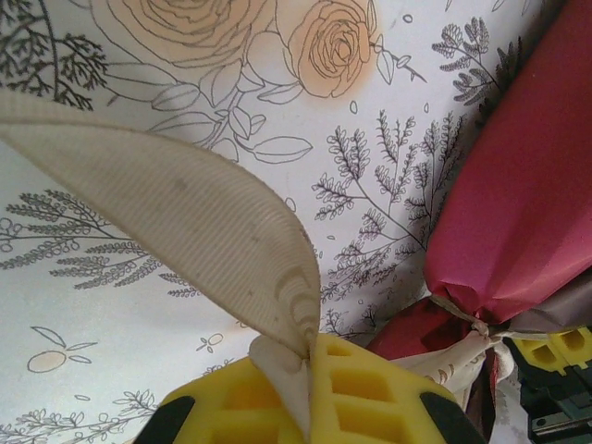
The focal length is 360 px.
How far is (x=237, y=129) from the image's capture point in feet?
0.308

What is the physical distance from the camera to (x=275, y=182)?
0.363ft

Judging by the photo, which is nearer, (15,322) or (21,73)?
(21,73)

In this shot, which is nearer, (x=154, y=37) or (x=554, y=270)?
(x=154, y=37)

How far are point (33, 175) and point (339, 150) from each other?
84 millimetres

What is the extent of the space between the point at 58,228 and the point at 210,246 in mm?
36

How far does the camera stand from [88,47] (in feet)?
0.220

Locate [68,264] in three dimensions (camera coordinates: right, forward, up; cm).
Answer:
(-5.6, 8.6, -1.0)

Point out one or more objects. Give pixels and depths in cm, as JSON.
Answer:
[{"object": "ribbon", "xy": [186, 213], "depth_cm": 7.3}]

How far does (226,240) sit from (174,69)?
0.039 meters

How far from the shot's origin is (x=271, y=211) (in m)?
0.084

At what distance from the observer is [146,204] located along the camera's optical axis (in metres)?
0.070

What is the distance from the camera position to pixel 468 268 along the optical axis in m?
0.148

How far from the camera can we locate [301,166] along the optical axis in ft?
0.372

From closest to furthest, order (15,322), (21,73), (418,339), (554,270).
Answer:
(21,73), (15,322), (554,270), (418,339)

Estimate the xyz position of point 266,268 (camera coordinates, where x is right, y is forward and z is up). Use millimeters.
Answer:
(-8, 84, -11)

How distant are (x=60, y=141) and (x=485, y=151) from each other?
13.8 centimetres

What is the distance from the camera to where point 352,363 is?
74 mm
